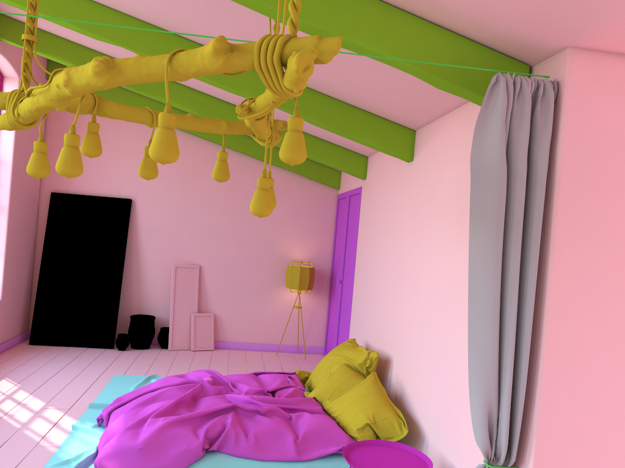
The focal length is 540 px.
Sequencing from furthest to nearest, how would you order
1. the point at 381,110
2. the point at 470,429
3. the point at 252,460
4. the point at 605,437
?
1. the point at 381,110
2. the point at 252,460
3. the point at 470,429
4. the point at 605,437

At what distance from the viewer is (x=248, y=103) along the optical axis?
225 centimetres

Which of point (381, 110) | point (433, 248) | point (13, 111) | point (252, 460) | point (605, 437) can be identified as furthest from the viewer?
point (381, 110)

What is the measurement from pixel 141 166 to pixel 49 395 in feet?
12.8

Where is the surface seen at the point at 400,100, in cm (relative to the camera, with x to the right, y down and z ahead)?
(71, -112, 436)

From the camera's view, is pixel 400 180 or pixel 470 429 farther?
pixel 400 180

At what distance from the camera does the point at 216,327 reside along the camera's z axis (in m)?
8.45

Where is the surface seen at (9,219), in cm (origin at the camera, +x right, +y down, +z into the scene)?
(-394, -27, 704)

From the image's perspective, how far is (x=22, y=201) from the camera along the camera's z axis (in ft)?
24.3

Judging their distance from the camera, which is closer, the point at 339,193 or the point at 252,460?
the point at 252,460

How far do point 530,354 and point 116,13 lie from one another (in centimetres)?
419

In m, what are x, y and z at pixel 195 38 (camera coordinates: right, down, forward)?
(-1.00, -1.73, 4.63)

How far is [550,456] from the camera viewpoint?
273 cm

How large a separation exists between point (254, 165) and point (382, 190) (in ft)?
10.0

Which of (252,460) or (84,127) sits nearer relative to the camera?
(252,460)

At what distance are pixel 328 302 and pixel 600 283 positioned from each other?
6.07m

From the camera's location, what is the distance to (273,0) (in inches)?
111

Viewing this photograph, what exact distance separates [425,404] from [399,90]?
2439mm

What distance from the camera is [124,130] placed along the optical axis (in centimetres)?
820

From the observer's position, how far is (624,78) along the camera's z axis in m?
2.75

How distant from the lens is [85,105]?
8.71ft

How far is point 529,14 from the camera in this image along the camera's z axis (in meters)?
2.56

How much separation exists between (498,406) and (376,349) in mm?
2916
